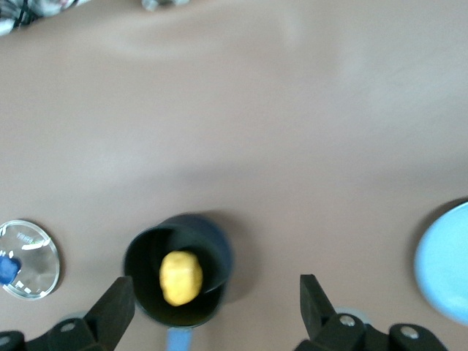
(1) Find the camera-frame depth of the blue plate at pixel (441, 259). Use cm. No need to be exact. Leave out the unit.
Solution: 42
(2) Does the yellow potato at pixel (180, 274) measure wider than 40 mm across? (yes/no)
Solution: Yes
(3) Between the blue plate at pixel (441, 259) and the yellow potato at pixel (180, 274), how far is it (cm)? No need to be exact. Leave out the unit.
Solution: 40
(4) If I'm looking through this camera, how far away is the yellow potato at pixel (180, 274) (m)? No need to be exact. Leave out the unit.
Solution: 0.45
